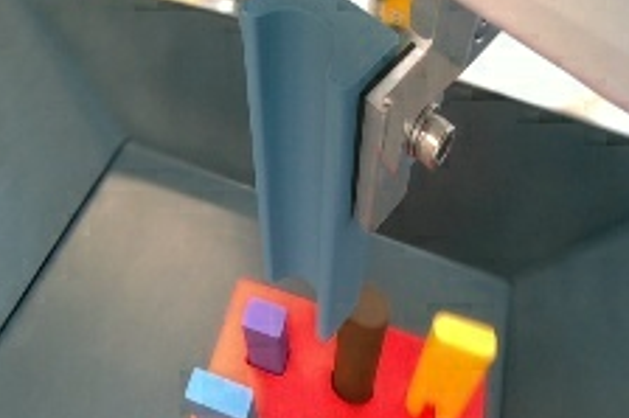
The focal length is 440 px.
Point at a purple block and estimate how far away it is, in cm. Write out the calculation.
Pixel: (262, 324)
Edge pixels: (245, 335), (285, 335)
Size in pixels = 285 − 245 = 40 px
Real size ≈ 3.3 cm
Distance from the camera = focal length × real size / size in pixels = 440 × 3.3 / 40 = 36.3 cm
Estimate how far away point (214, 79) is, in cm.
47.3
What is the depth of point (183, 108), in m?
0.51
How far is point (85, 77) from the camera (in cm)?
52.9
